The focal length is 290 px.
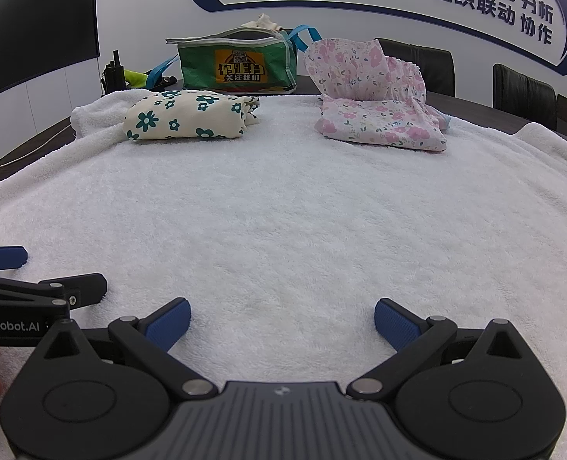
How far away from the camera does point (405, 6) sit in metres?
1.83

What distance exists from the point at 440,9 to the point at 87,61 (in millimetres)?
3128

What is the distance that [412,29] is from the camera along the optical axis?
76.76 inches

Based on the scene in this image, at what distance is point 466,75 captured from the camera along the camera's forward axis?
2064 mm

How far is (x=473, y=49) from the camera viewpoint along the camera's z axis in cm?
189.7

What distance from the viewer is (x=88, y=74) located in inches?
70.35

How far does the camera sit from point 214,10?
6.909ft

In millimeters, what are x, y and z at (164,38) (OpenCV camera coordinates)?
(-1194, -1927, 2260)

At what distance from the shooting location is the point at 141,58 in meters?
2.35

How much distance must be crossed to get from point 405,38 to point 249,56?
2.18m

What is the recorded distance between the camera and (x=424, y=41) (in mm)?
1990

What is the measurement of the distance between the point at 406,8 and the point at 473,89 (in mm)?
1002

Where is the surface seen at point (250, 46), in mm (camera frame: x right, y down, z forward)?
(-90, -495, 665)

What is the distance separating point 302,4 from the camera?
1996 mm

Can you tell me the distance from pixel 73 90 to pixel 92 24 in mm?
632

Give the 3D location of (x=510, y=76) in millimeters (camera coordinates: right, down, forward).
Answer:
(1382, -946, 1168)
